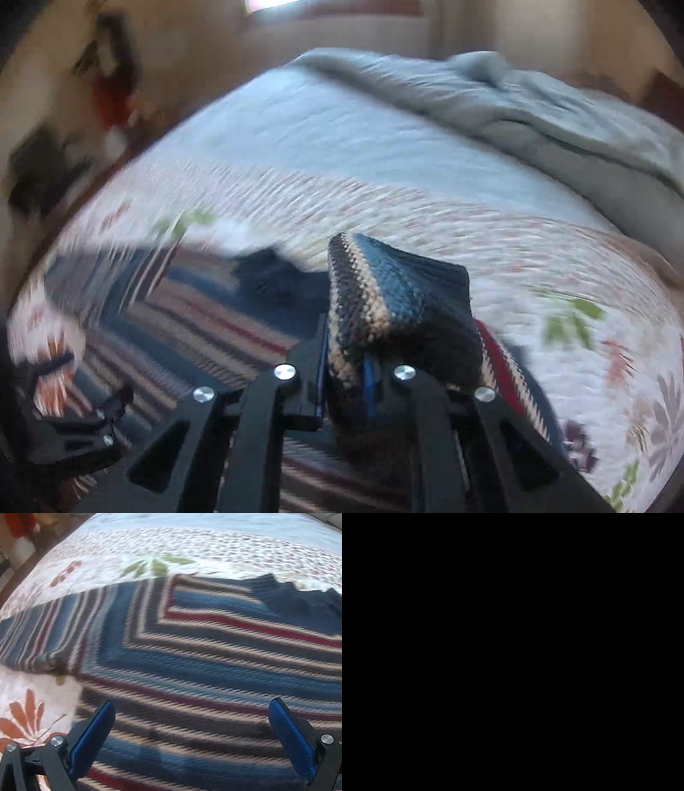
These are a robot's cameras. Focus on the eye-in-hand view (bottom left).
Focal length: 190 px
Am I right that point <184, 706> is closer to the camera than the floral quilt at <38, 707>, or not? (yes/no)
Yes.
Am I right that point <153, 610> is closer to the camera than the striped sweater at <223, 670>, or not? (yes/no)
No.
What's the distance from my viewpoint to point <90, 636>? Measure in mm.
219 millimeters.
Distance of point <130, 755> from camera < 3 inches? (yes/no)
No.
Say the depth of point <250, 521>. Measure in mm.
412 millimeters.
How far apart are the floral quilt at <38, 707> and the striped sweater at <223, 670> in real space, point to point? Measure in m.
0.241 meters.
